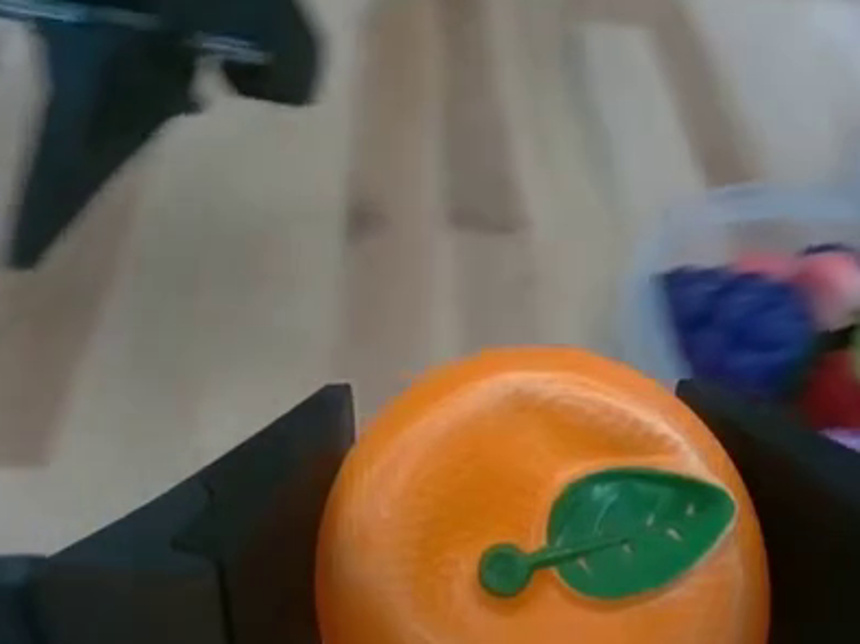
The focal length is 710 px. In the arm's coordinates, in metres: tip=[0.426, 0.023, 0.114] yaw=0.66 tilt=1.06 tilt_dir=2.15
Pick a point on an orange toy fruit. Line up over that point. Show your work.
Orange toy fruit: at (545, 523)
Spot straight below the gripper: (425, 626)
Error right in the image ≈ -0.004 m
Error up in the image ≈ -0.028 m, after correcting for the viewing angle (in raw pixels, the point is above the landing spot)
Image right, in the arm's axes = (cos(yaw), sin(yaw)) = (cos(0.66), sin(0.66)) = (0.790, 0.613)
Image up, in the arm's axes = (-sin(yaw), cos(yaw)) = (-0.613, 0.790)
Move = error right × image right + error up × image up = -0.004 × (0.790, 0.613) + (-0.028) × (-0.613, 0.790) = (0.014, -0.025) m
Goal = tip + move = (0.426, 0.023) + (0.014, -0.025) = (0.440, -0.002) m
Length of the move = √(0.014² + (-0.025)²) = 0.029 m
Lined up to begin with (within 0.02 m)? 0.029 ≥ 0.02, so no
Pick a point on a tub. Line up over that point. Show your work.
Tub: at (841, 362)
Spot straight below the gripper: (425, 626)
Error right in the image ≈ 0.135 m
Error up in the image ≈ 0.078 m
Image right, in the arm's axes = (cos(yaw), sin(yaw)) = (cos(0.66), sin(0.66)) = (0.790, 0.613)
Image up, in the arm's axes = (-sin(yaw), cos(yaw)) = (-0.613, 0.790)
Move = error right × image right + error up × image up = 0.135 × (0.790, 0.613) + 0.078 × (-0.613, 0.790) = (0.059, 0.144) m
Goal = tip + move = (0.426, 0.023) + (0.059, 0.144) = (0.485, 0.167) m
Length of the move = √(0.059² + 0.144²) = 0.156 m
Lined up to begin with (within 0.02 m)? 0.156 ≥ 0.02, so no
